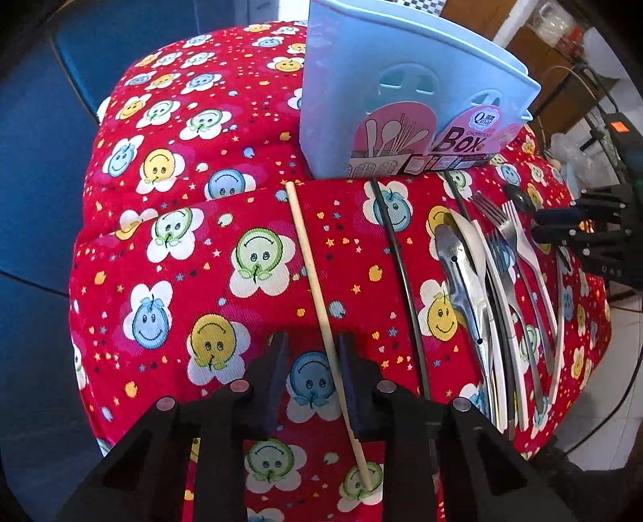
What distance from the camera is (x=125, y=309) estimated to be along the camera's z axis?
11.6 centimetres

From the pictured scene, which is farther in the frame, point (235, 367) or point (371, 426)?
point (235, 367)

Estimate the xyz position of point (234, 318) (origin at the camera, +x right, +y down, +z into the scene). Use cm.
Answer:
(-4.3, 2.2, 12.3)

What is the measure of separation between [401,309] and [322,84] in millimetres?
129

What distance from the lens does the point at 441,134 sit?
0.12 metres

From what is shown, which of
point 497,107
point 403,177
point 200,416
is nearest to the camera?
point 200,416

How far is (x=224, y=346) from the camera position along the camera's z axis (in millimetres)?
119

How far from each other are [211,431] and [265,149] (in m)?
0.18

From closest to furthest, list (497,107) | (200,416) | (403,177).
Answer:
(200,416), (497,107), (403,177)

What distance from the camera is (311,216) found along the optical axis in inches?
5.59

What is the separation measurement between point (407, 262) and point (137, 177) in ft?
0.65

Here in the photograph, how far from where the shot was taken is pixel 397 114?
0.10 meters

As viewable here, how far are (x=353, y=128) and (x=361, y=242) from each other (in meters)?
0.07

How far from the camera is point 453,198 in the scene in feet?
0.52

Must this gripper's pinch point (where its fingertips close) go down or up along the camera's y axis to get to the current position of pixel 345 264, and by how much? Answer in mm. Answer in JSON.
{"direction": "up", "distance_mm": 41}

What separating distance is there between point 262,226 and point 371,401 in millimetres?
106

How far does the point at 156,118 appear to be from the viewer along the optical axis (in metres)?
0.15

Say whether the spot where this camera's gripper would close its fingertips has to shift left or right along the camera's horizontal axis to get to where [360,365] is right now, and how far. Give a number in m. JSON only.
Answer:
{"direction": "right", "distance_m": 0.018}

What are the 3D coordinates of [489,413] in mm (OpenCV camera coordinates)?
(118, 94, 119)

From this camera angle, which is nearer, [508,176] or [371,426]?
[371,426]

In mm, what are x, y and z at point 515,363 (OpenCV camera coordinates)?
(142, 63, 126)

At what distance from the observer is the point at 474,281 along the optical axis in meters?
0.13

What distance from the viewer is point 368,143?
0.402 ft

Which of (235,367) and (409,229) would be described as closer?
(235,367)

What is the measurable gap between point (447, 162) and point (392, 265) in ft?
0.33

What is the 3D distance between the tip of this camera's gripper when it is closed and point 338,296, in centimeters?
2.6

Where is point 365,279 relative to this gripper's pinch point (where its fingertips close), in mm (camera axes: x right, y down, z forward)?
(28, -32, 6)
